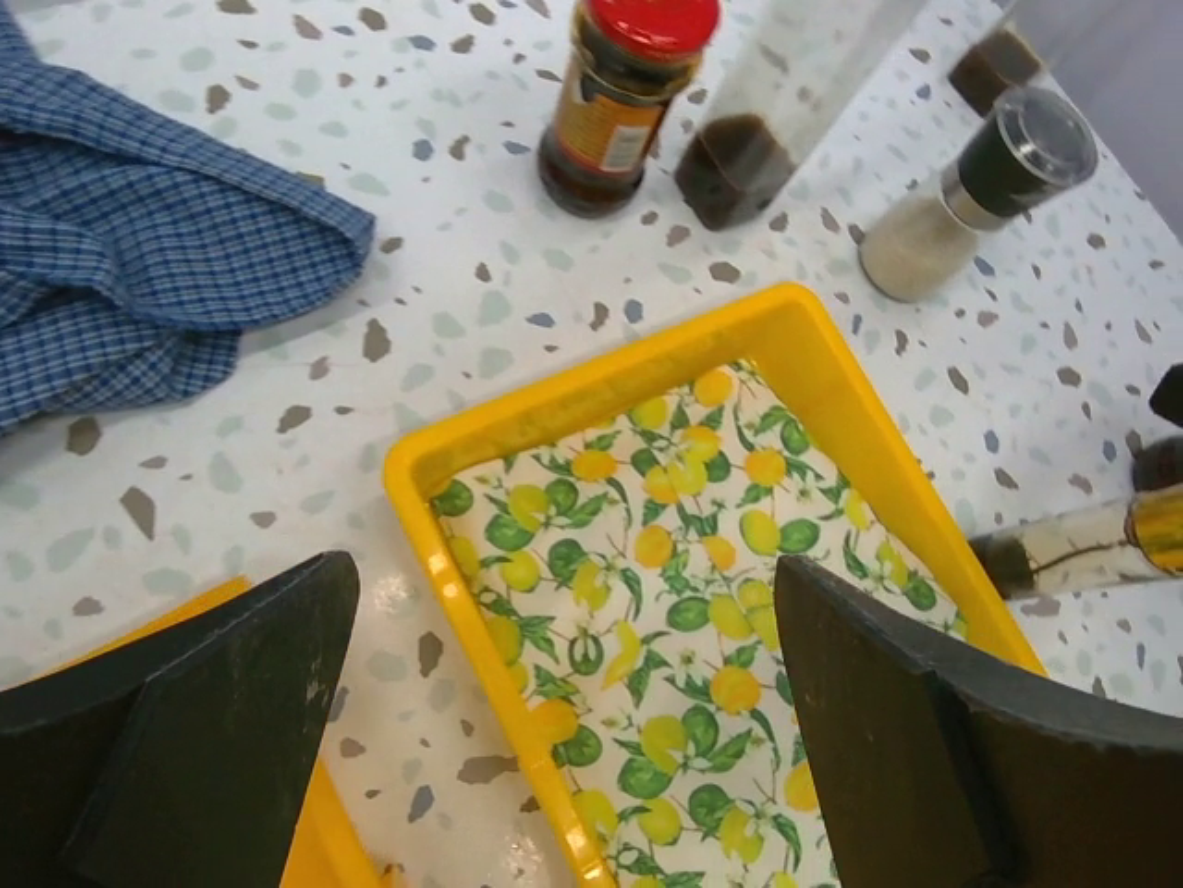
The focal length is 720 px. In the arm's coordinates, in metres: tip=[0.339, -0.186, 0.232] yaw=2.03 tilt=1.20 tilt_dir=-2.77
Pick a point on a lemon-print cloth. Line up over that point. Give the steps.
Lemon-print cloth: at (618, 546)
Spot straight below the gripper: (489, 640)
Offset right in the picture: about 0.064 m
Offset up in the picture: about 0.050 m
Picture right, in the arm's axes = (cos(yaw), sin(yaw)) = (cos(2.03), sin(2.03)) = (-0.443, 0.896)
Picture up, in the arm's axes = (-sin(yaw), cos(yaw)) = (-0.896, -0.443)
Move = offset right * picture right + offset up * picture up = 0.064 * (-0.443, 0.896) + 0.050 * (-0.896, -0.443) = (-0.073, 0.035) m
Goal = tip + move = (0.339, -0.186) + (-0.073, 0.035) = (0.266, -0.151) m
Distance to move = sqrt((-0.073)^2 + 0.035^2) = 0.081 m
Lined up before the move (within 0.02 m)? 0.081 >= 0.02, so no
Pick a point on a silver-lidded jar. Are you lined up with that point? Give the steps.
Silver-lidded jar: at (1032, 148)
Spot straight below the gripper: (489, 640)
Offset right in the picture: about 0.259 m
Offset up in the picture: about 0.244 m
Picture right, in the arm's axes = (cos(yaw), sin(yaw)) = (cos(2.03), sin(2.03)) = (-0.443, 0.896)
Picture up, in the arm's axes = (-sin(yaw), cos(yaw)) = (-0.896, -0.443)
Move = offset right * picture right + offset up * picture up = 0.259 * (-0.443, 0.896) + 0.244 * (-0.896, -0.443) = (-0.333, 0.124) m
Goal = tip + move = (0.339, -0.186) + (-0.333, 0.124) = (0.006, -0.062) m
Distance to move = sqrt((-0.333)^2 + 0.124^2) = 0.355 m
Lined up (within 0.02 m)? 0.355 >= 0.02, so no
